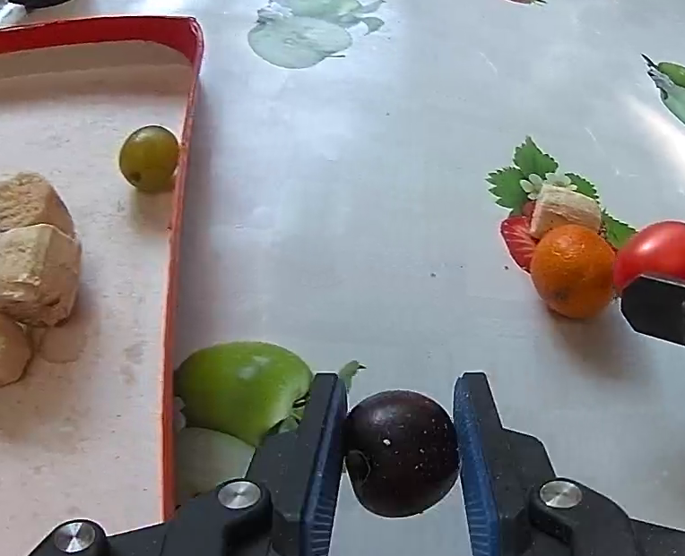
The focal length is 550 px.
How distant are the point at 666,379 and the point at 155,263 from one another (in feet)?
0.695

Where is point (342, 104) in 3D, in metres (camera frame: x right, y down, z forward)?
(-0.001, -0.088, 0.273)

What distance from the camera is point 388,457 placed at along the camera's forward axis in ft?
0.354

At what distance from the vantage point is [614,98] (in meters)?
0.303

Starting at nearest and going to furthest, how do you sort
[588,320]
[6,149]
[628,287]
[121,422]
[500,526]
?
[500,526]
[628,287]
[121,422]
[588,320]
[6,149]

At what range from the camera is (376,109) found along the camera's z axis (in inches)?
10.70

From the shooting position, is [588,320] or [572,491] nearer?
[572,491]

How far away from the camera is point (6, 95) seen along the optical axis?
253 mm

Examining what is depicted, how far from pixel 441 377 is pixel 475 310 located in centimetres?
3.3

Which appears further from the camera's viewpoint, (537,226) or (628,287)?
(537,226)

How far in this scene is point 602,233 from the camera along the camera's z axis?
23.9 cm

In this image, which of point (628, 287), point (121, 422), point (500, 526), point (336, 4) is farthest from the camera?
point (336, 4)

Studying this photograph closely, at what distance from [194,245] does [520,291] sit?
0.133 metres

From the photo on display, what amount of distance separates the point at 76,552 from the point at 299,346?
0.132 m

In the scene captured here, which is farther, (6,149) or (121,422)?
(6,149)

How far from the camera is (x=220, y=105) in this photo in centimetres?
26.6

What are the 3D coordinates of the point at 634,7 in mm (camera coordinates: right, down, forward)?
(252, -237, 392)

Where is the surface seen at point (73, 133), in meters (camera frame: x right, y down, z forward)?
(-0.133, -0.068, 0.242)

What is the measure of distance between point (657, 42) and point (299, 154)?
31.8cm

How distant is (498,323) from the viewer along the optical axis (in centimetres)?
20.7

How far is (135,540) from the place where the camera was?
0.078 metres

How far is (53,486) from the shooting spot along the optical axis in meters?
0.156

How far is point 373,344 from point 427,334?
21 mm
